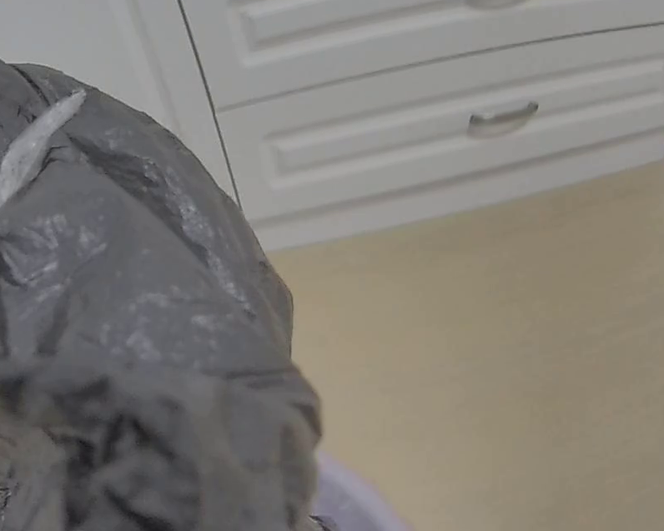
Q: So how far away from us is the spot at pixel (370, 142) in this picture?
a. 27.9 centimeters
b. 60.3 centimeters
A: b
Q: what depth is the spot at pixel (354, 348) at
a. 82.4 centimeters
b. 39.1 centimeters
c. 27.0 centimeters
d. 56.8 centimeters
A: d
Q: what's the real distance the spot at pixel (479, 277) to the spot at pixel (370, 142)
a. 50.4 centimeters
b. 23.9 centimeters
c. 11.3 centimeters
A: b
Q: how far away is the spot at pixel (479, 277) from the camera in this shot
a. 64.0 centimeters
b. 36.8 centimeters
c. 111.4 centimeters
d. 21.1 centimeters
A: a
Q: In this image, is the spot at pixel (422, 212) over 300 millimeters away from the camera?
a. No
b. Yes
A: b
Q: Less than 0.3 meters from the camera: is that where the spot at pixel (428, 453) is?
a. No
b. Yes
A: a
